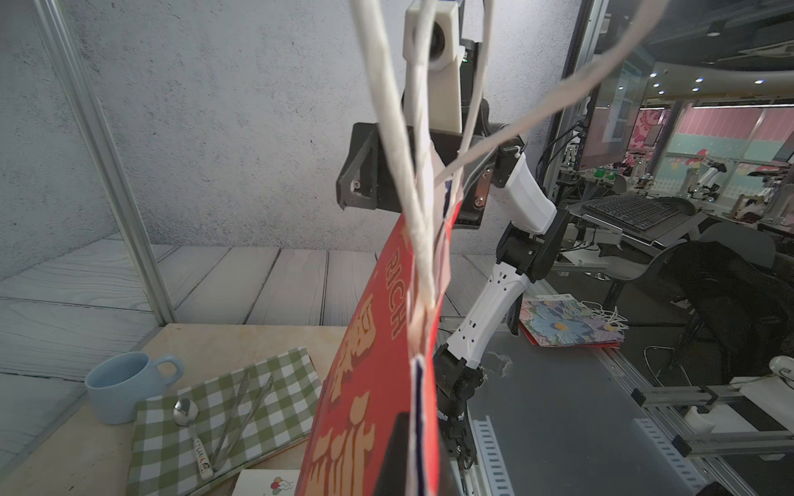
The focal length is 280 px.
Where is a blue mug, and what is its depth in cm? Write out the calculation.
Position in the image: (125, 379)
Opposite edges: (112, 357), (146, 398)
Span in pixels = √((146 − 112)² + (398 − 357)²) = 53 px
Physical span ≈ 10.7 cm
Depth = focal length × physical span / span in pixels = 280 × 10.7 / 53 = 56.5 cm
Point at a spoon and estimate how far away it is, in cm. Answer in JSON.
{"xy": [186, 408], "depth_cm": 52.5}
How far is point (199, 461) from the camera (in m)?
0.458
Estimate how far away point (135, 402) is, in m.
0.509
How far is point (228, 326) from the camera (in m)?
0.755
